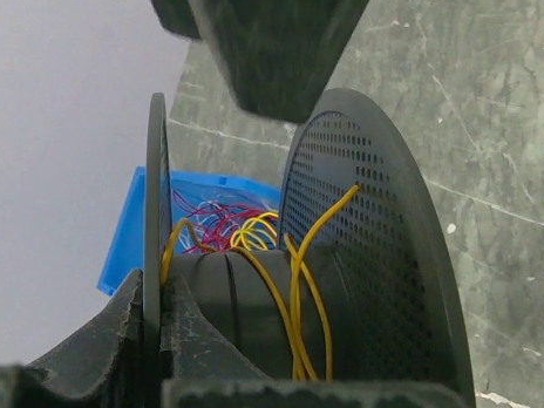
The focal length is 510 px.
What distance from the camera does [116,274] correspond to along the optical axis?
0.570 metres

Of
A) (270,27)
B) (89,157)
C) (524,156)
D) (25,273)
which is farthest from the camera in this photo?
(89,157)

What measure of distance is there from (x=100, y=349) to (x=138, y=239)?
516mm

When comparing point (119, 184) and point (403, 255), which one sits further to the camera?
point (119, 184)

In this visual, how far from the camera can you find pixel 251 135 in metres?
0.640

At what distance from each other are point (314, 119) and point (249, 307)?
0.080 meters

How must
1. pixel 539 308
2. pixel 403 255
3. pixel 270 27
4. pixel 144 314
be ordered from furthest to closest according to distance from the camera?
1. pixel 539 308
2. pixel 403 255
3. pixel 144 314
4. pixel 270 27

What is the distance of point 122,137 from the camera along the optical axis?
74.8 centimetres

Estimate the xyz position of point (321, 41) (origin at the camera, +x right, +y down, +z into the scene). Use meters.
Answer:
(0.007, -0.023, 0.077)

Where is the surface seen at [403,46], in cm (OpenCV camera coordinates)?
(12.2, -15.0, 51.8)

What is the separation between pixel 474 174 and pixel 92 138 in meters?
0.511

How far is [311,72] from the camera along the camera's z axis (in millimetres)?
79

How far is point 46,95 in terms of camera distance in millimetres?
666

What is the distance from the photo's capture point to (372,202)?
15.4 cm

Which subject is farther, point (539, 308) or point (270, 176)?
point (270, 176)

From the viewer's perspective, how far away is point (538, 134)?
0.406 meters

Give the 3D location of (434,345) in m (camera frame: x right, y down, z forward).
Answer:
(0.036, 0.032, 0.120)

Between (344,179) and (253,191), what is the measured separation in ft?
0.883

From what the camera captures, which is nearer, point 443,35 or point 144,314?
point 144,314

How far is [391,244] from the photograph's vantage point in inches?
5.63

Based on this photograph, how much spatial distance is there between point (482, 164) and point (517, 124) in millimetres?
37

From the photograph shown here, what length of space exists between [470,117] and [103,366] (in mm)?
423

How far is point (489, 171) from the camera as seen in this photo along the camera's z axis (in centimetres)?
42.1
